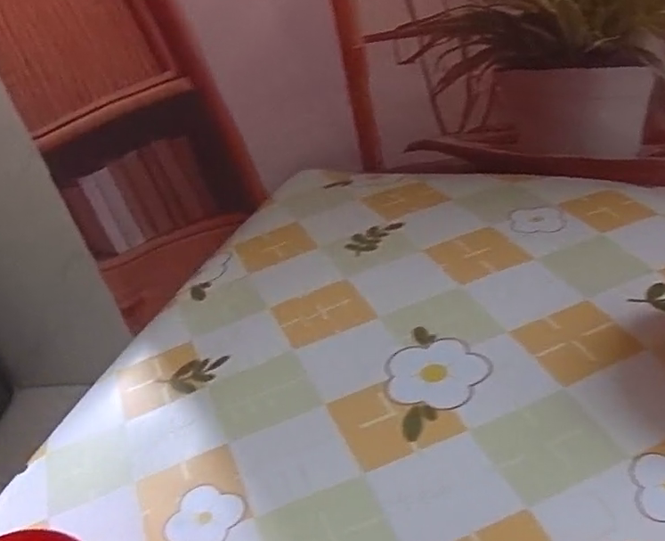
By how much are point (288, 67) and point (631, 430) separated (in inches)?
17.65

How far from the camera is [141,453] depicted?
14.20 inches

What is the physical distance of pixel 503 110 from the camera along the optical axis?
1.941 ft

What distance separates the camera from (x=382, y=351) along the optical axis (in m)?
0.384

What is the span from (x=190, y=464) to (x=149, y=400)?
7.4 centimetres

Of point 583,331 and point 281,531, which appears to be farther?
point 583,331

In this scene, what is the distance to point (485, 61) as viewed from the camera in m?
0.565

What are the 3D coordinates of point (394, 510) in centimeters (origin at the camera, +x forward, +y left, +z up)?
(28.7, -2.9, -10.7)

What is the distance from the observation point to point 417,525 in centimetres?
27.6

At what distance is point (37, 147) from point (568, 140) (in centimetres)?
53.2

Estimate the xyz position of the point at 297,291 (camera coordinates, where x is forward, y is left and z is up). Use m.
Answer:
(0.461, 0.024, -0.015)

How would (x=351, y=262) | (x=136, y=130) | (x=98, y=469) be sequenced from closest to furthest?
1. (x=98, y=469)
2. (x=351, y=262)
3. (x=136, y=130)

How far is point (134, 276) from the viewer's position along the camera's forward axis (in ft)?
2.486

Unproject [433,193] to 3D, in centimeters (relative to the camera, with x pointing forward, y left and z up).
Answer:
(54.3, -8.2, 6.5)

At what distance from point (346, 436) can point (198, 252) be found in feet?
1.509

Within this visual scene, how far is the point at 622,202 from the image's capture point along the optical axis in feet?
1.549

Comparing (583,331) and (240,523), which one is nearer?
(240,523)

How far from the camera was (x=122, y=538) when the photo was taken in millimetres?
308

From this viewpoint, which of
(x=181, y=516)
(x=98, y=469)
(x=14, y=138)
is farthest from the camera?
(x=14, y=138)

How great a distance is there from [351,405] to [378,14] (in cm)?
36.3

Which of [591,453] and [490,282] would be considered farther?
[490,282]

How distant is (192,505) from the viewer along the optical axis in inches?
12.47

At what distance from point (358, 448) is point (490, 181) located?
11.73 inches
